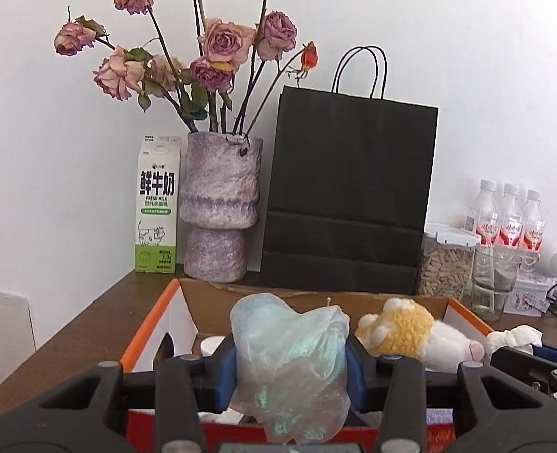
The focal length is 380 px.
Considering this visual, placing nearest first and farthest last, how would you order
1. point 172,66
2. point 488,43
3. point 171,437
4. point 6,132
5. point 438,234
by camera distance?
point 171,437 < point 172,66 < point 438,234 < point 488,43 < point 6,132

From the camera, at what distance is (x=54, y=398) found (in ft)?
0.238

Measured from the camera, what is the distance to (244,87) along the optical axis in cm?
62.4

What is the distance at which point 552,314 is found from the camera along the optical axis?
1.858 feet

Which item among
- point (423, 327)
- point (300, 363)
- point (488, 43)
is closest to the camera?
point (300, 363)

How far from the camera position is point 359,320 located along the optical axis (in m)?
0.389

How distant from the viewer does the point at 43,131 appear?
2.254 ft

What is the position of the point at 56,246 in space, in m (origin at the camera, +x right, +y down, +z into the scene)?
(-0.495, 0.037, 0.731)

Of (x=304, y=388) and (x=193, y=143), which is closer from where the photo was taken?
(x=304, y=388)

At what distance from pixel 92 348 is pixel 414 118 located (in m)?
0.550

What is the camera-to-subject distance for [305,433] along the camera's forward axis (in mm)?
119

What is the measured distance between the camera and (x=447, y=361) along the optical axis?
0.307 m

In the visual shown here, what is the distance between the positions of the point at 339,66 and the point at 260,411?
0.605 m

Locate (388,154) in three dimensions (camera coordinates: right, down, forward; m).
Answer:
(0.171, -0.114, 0.564)

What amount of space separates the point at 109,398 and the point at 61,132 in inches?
30.83

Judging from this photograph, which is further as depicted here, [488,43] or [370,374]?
[488,43]

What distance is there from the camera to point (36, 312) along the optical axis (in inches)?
30.08

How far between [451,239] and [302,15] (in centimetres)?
48.9

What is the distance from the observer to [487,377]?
0.267 ft

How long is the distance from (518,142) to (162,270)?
0.743 m

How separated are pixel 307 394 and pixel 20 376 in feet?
1.054

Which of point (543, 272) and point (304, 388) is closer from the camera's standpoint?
point (304, 388)

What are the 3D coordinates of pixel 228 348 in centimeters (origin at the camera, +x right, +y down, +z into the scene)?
(-1.7, 4.1, 12.3)
